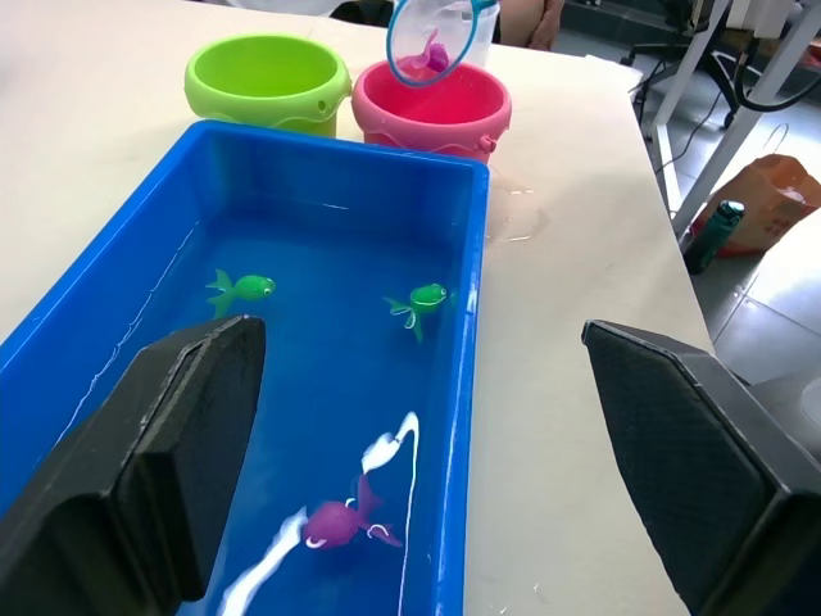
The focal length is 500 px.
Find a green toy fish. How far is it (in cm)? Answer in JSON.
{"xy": [426, 298], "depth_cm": 30.0}
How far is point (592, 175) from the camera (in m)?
0.467
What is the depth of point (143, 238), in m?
0.265
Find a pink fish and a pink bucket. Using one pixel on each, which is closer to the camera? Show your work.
Pink fish: at (331, 526), depth ~ 20.4 cm
Pink bucket: at (429, 125), depth ~ 33.3 cm
Comparison: 20.4 < 33.3
Answer: pink fish
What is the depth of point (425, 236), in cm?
34.9
